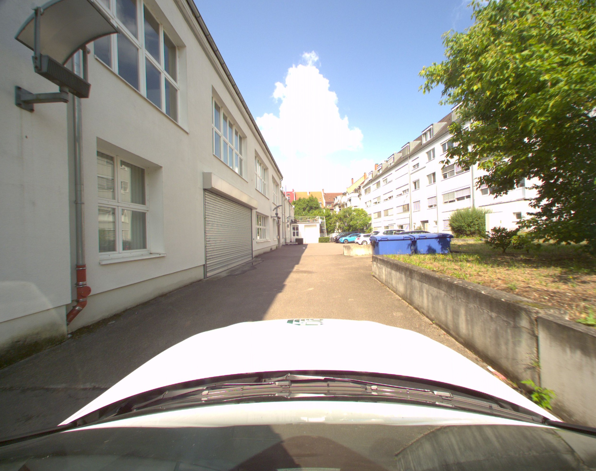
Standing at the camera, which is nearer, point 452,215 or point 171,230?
point 171,230

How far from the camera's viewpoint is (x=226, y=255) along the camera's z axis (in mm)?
10186

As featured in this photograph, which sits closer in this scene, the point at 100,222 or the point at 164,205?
the point at 100,222

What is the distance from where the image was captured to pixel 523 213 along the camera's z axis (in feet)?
20.8

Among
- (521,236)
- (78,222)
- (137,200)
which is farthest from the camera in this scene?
(137,200)

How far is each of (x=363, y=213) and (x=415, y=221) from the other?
55.3 feet

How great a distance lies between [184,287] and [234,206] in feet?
17.8

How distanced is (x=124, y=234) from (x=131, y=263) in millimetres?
634

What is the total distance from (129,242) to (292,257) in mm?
10520

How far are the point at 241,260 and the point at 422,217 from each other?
1092 inches

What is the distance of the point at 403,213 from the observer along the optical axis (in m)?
36.6

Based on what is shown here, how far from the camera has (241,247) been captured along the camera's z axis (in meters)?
12.3

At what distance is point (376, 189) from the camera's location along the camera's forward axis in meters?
46.9

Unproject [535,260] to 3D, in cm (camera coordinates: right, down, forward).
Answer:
(501, 56, 479)

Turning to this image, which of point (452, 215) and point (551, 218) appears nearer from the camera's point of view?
point (551, 218)

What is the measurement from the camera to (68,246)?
3.46 m

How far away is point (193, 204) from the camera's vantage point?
7420mm

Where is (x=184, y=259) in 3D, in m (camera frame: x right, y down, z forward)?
(-3.59, 0.76, 6.82)

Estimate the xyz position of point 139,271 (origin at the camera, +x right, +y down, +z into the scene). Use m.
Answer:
(-3.69, 0.84, 5.04)

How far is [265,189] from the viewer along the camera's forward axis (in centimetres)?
2074

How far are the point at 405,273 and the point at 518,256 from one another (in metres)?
3.49

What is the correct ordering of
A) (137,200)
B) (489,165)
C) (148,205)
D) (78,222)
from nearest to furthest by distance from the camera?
(78,222) < (489,165) < (137,200) < (148,205)

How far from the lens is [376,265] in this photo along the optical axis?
6.65m
